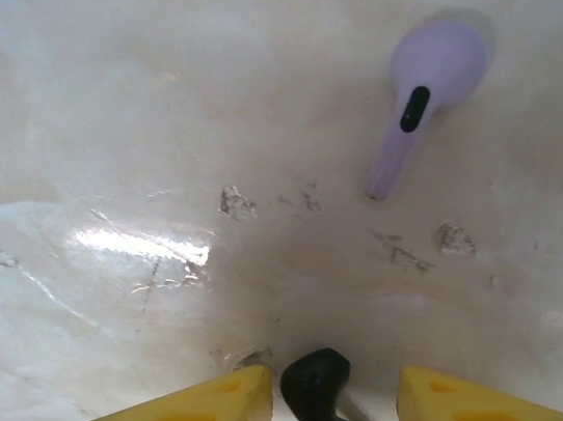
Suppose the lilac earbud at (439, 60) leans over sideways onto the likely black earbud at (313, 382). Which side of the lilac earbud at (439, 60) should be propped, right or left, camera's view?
Left.
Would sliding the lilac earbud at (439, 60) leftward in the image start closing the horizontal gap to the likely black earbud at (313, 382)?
Yes.
